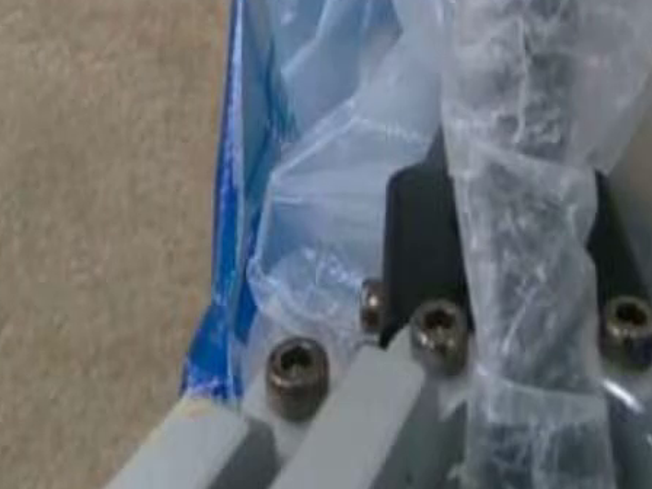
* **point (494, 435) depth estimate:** 3.7 inches
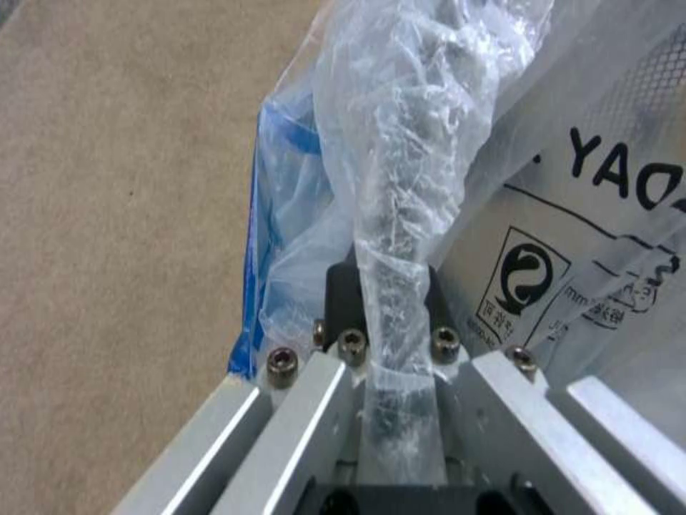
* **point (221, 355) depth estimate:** 16.7 inches
